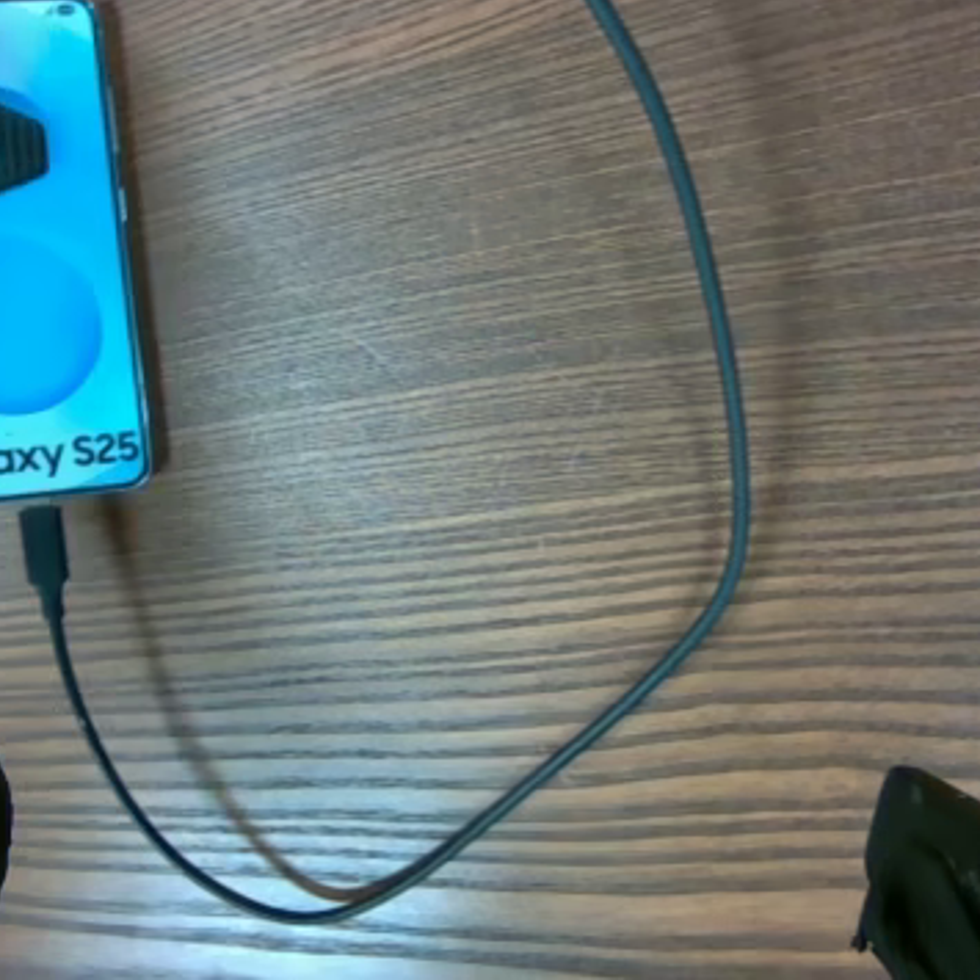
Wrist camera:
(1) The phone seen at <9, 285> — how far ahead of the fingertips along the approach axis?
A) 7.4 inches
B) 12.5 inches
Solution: A
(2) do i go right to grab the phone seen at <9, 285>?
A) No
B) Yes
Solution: A
